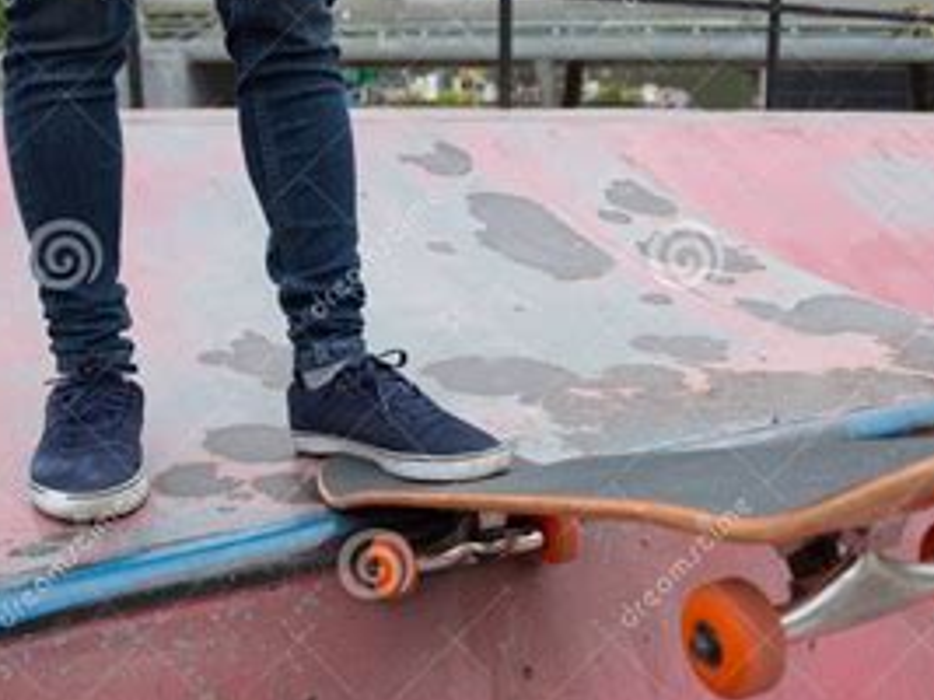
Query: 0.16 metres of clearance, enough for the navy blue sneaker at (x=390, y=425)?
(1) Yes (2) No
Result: (1) Yes
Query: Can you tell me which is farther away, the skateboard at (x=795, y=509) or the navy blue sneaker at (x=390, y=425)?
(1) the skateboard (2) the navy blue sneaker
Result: (2) the navy blue sneaker
